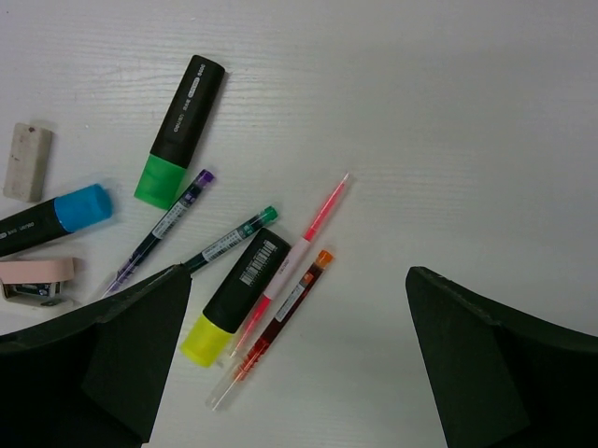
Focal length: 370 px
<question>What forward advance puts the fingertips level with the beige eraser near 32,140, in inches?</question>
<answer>4.9 in</answer>
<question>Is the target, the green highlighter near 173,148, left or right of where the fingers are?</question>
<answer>left</answer>
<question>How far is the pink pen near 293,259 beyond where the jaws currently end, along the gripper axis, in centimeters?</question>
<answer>6.4 cm</answer>
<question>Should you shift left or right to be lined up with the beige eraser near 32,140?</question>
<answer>left</answer>
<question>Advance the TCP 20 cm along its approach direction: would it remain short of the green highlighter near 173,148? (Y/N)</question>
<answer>N</answer>
